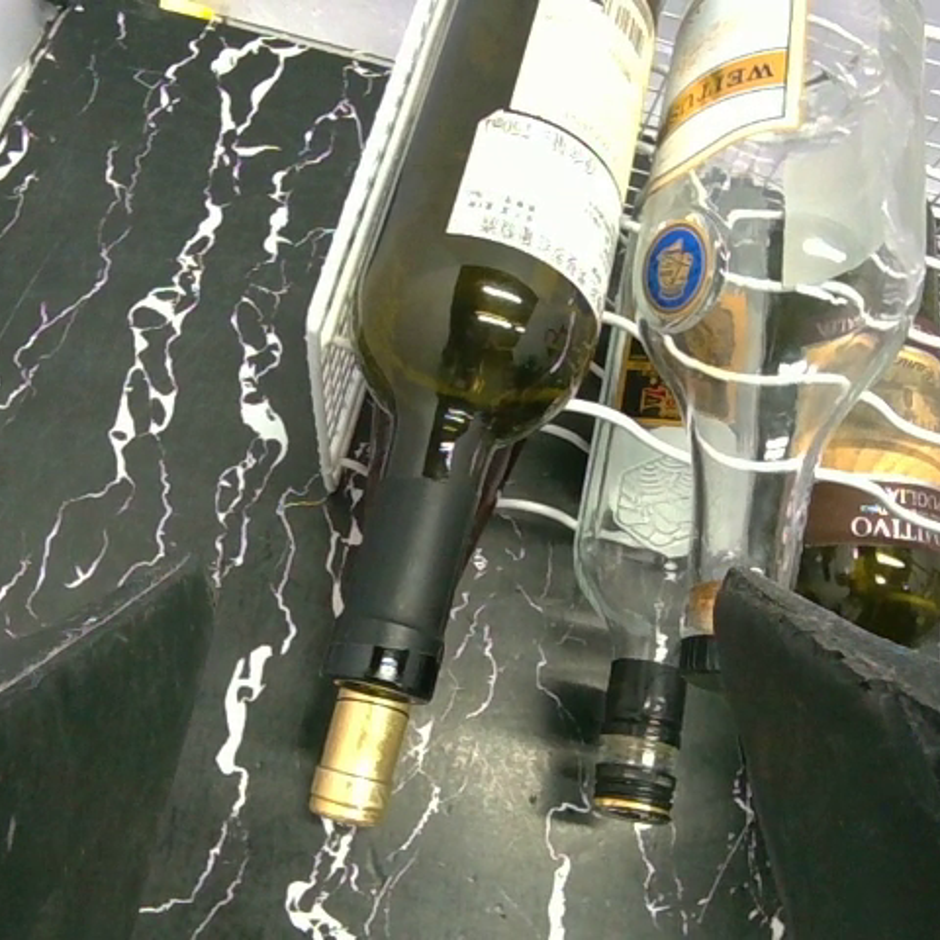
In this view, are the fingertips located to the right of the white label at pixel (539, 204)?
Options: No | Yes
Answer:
No
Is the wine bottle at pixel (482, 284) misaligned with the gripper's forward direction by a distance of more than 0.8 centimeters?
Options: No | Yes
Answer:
Yes
